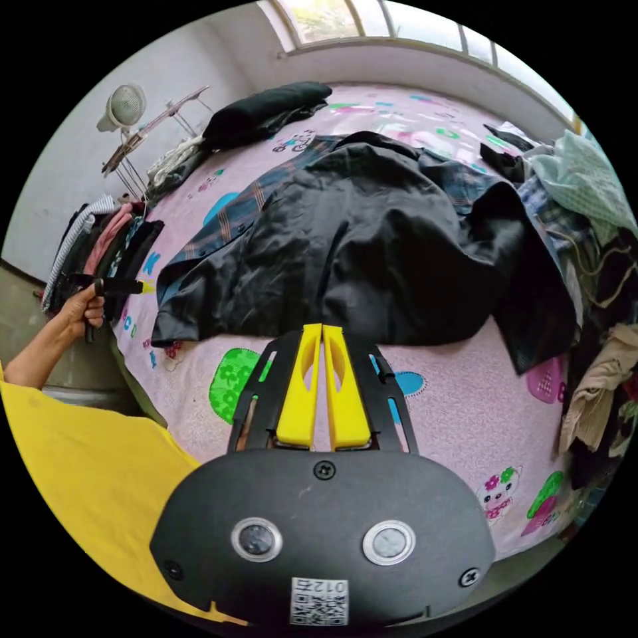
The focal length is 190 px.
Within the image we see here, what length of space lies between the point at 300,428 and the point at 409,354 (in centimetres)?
23.5

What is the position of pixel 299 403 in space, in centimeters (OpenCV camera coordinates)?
(-0.8, 3.1, 6.9)

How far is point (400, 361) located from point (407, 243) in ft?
0.557

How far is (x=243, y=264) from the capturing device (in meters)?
0.318

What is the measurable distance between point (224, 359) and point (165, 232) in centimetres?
60.4

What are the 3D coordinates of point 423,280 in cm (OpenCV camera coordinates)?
(14.4, -6.1, 23.0)

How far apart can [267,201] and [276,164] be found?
0.277 m

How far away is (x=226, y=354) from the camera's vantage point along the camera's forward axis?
11.82 inches

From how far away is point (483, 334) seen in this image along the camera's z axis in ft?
0.756

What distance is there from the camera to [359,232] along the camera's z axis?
0.280 metres

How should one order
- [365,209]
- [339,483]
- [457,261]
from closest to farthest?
[339,483] → [457,261] → [365,209]

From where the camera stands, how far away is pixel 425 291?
0.233m

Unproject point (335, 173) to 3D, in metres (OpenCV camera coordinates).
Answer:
(0.033, -0.324, 0.321)

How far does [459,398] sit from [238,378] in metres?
0.351

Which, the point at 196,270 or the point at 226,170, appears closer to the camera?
the point at 196,270

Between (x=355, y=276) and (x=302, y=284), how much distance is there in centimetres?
8.3

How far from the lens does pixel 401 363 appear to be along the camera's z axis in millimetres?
251

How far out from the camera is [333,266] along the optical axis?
285 millimetres

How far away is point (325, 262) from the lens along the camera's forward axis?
0.921 ft

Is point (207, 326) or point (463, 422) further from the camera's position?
point (207, 326)

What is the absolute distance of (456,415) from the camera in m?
0.214

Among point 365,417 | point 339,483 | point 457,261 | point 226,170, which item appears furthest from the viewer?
point 226,170
